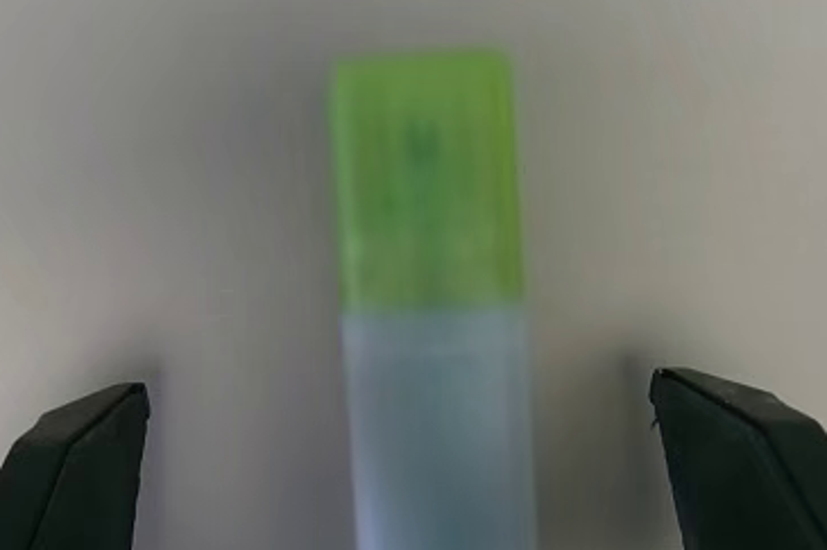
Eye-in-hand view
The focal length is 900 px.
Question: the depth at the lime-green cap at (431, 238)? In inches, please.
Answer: 5.0 in

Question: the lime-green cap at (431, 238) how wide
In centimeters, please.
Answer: 2.6 cm

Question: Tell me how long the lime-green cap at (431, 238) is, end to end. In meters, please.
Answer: 0.036 m

